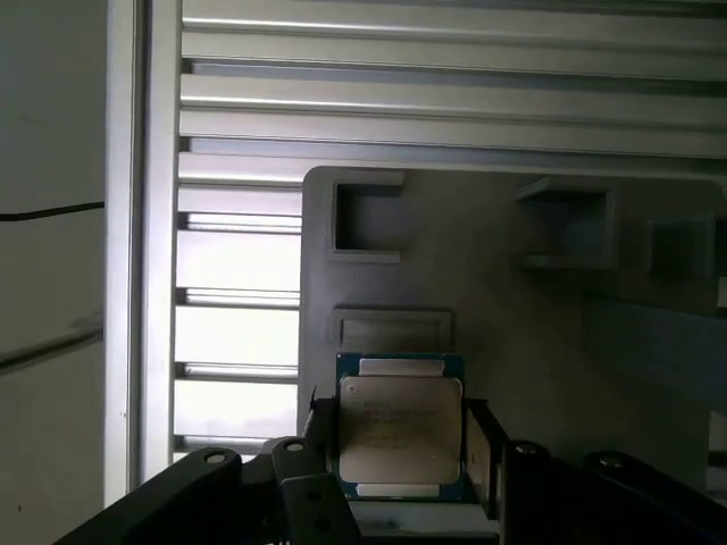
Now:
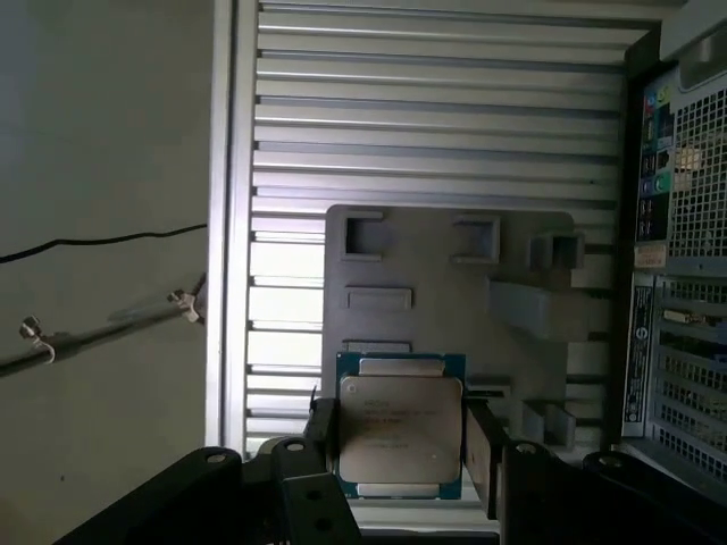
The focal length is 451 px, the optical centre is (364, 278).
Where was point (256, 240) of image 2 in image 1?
[187, 227]
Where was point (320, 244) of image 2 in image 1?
[295, 234]
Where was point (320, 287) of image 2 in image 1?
[295, 306]
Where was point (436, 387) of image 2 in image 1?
moved
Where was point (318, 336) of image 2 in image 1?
[292, 388]
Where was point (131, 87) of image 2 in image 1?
[100, 61]
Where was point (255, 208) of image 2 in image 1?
[184, 174]
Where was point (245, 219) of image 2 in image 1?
[169, 194]
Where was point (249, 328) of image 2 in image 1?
[177, 374]
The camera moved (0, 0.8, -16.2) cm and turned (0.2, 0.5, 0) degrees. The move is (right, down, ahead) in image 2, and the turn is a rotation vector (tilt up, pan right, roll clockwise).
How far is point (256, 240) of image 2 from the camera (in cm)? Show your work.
Match in image 1: (187, 227)
Lens distortion: small
With the camera's turn undone = (187, 227) rotated by (-0.2, -0.5, 0) degrees = (183, 228)
Disparity in x = 183 - 256 = -73 px
Pixels from centre = 183 - 364 = -181 px
Depth = (focal length * move right - pixels from centre * move ahead) / disparity = (451 * 0 - (-181) * (-16.2)) / (-73) = (0 - 2932.2) / (-73) = -2932.2 / (-73) = 40.2 cm
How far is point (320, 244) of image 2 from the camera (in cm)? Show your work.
Match in image 1: (295, 234)
Lens distortion: small
With the camera's turn undone = (295, 234) rotated by (-0.2, -0.5, 0) degrees = (291, 236)
Disparity in x = 291 - 320 = -29 px
Pixels from centre = 291 - 364 = -73 px
Depth = (focal length * move right - pixels from centre * move ahead) / disparity = (451 * 0 - (-73) * (-16.2)) / (-29) = (0 - 1182.6) / (-29) = -1182.6 / (-29) = 40.8 cm
